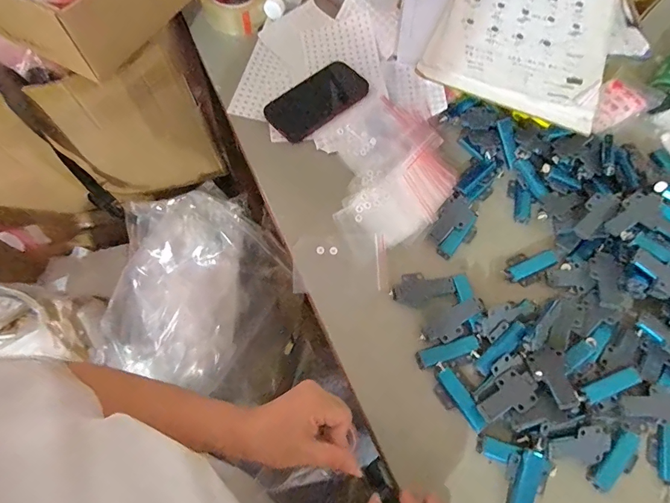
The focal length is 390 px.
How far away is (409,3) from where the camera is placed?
0.552m

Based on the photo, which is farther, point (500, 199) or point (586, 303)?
point (500, 199)

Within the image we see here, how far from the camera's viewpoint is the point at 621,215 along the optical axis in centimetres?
51.4

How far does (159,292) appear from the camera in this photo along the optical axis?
2.663 ft

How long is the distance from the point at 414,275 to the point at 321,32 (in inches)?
18.01

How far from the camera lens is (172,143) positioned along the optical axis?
0.779 metres

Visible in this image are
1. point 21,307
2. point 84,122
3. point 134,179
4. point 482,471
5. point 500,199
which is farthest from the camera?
point 134,179

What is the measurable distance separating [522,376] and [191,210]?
0.721 m

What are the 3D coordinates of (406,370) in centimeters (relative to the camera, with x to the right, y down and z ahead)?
(8.7, 14.5, 46.9)

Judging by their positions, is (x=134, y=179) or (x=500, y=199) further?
(x=134, y=179)

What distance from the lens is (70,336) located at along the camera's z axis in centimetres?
69.2

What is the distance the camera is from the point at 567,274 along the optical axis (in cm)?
51.9

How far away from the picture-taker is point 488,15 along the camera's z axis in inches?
21.41

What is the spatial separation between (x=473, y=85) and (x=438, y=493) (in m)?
0.487

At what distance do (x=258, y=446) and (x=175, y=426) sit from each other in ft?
0.254

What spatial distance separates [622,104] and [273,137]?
22.18 inches

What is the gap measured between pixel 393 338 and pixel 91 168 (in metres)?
0.652

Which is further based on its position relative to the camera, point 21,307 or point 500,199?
point 21,307

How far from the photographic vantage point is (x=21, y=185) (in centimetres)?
75.9

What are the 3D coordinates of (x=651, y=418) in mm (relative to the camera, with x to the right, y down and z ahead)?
(364, 193, 444)

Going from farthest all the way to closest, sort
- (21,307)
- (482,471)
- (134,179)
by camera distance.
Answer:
(134,179)
(21,307)
(482,471)

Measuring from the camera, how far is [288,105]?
595mm

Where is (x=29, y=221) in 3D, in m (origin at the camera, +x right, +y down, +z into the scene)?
(-0.676, -0.066, 0.855)
